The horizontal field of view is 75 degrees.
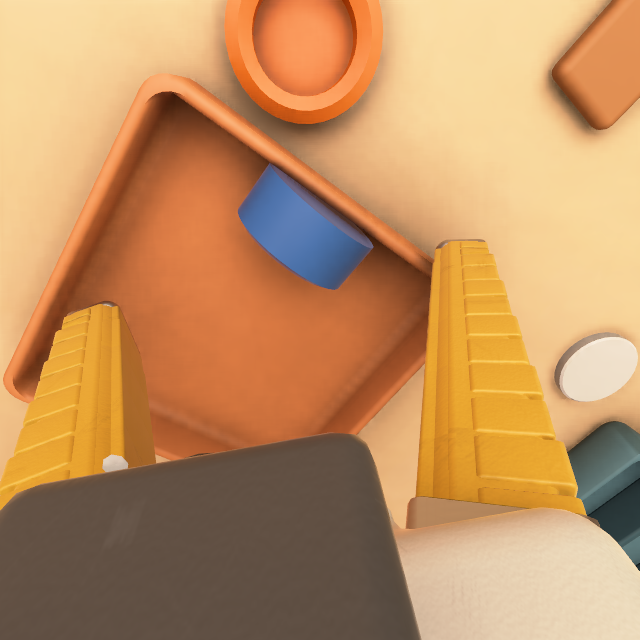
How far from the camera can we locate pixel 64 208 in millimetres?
173

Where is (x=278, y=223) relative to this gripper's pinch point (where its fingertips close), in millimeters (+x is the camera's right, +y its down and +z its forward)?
(2, -24, -34)

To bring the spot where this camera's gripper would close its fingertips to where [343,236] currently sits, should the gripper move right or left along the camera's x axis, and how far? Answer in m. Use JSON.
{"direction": "right", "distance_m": 0.023}

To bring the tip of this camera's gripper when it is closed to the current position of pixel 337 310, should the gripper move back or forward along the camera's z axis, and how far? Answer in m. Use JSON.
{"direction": "forward", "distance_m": 0.033}

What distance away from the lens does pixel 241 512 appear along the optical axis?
0.096ft

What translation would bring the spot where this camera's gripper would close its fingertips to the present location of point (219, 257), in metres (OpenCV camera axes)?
(-0.029, -0.020, 0.015)

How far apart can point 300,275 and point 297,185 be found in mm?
34

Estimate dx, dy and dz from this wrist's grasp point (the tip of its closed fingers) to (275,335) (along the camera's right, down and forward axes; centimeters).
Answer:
(-0.7, 1.5, 3.6)

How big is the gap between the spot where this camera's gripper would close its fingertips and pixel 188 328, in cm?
5.8

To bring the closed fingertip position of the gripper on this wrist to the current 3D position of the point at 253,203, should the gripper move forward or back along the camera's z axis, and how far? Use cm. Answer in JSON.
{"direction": "back", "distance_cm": 2.8}

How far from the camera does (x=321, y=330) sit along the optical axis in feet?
0.67

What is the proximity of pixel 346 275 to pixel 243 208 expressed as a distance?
1.70 inches

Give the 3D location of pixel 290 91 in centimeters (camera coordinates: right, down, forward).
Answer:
(-1.1, -8.6, 15.8)

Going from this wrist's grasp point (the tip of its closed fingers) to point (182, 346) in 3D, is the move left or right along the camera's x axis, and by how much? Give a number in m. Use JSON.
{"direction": "left", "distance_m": 0.052}

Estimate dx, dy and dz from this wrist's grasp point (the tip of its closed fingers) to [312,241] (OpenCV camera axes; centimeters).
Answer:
(1.3, -1.8, -3.4)

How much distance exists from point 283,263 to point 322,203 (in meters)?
0.03

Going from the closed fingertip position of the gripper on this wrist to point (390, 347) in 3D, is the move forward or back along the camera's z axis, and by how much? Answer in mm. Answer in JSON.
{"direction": "forward", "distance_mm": 43}

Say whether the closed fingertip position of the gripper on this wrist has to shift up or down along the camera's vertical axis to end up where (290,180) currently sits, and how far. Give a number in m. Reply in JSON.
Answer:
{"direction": "up", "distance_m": 0.041}

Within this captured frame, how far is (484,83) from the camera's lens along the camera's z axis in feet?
0.54

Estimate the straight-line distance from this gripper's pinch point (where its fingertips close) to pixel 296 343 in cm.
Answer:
4.4
